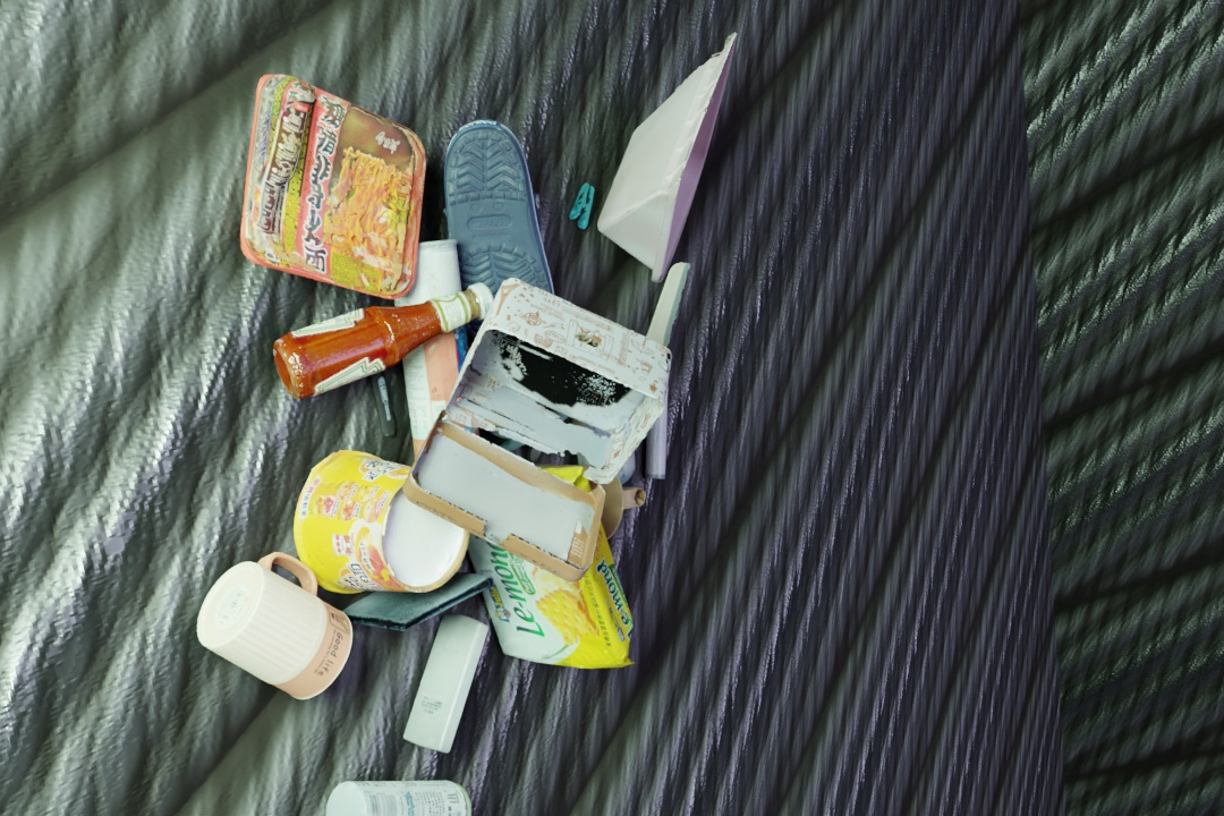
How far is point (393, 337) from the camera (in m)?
0.918
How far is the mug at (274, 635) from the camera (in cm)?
89.8
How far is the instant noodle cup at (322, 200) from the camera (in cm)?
92.3
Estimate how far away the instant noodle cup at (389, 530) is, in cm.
96.2
